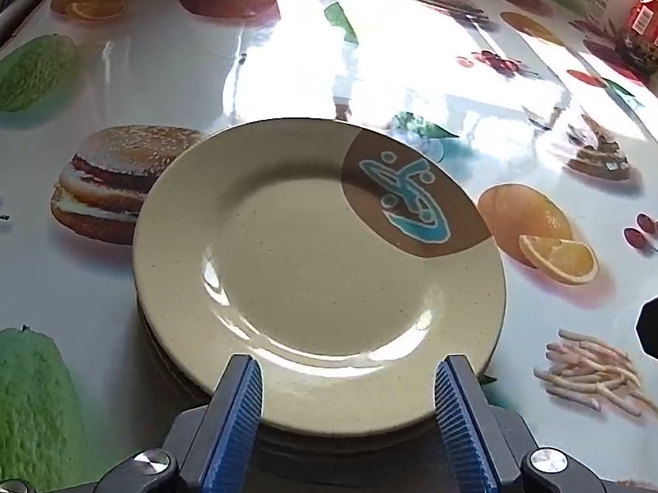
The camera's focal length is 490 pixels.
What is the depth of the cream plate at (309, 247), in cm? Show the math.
True size ≈ 14.7 cm
Edge pixels: (150, 191), (488, 360)
Size in the image = √((488 − 150)² + (360 − 191)²) = 378 px
Distance from the camera = focal length × true size ÷ size in the image = 490 × 14.7 ÷ 378 = 19.1 cm
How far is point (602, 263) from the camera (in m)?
0.265
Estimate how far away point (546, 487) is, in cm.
7.0
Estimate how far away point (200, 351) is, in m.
0.155
